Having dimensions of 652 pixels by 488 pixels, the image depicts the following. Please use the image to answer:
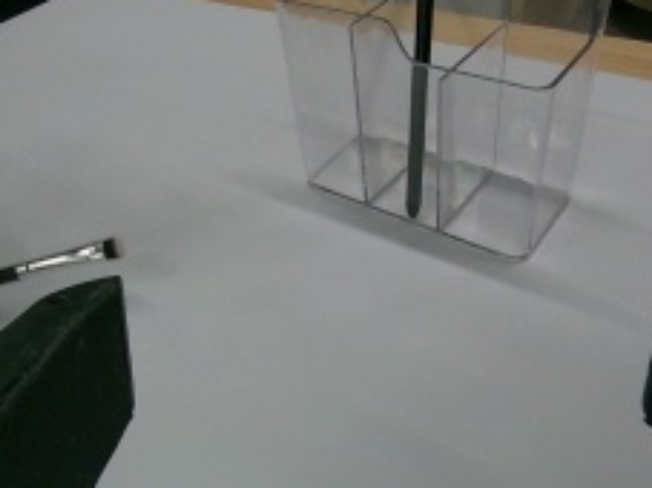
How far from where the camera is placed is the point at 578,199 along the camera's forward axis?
1.005 ft

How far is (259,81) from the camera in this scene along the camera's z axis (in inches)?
17.25

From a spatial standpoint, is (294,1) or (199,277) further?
(199,277)

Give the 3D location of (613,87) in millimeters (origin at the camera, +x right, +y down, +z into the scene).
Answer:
(174, -95, 379)

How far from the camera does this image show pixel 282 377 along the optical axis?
246 millimetres

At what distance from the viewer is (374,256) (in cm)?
29.3

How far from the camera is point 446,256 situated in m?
0.287

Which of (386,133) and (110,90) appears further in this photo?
(110,90)

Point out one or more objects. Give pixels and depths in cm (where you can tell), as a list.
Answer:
- brush (50, 265): 29.1 cm
- clear plastic organizer (506, 96)

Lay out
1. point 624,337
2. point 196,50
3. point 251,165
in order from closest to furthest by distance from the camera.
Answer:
point 624,337
point 251,165
point 196,50

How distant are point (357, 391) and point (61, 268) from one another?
169 mm

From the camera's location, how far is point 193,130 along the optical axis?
397 mm

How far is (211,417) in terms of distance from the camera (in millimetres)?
236

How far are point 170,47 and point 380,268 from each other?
308 mm

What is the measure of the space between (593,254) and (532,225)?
1.47 inches

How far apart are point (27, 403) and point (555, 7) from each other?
25.7 centimetres

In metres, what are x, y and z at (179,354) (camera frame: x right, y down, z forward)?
(-0.062, 0.047, 0.261)

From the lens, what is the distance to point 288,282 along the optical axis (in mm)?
286
